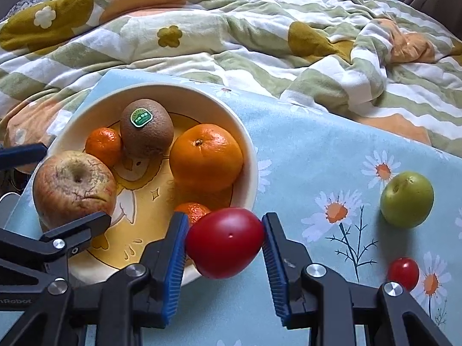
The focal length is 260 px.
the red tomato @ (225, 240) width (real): 34 mm
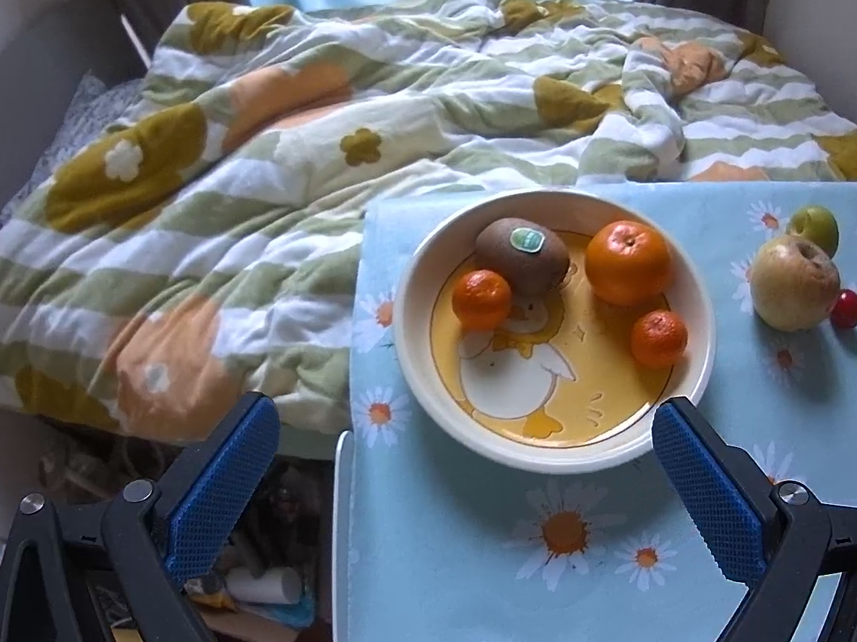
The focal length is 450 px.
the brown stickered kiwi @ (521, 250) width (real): 42 mm
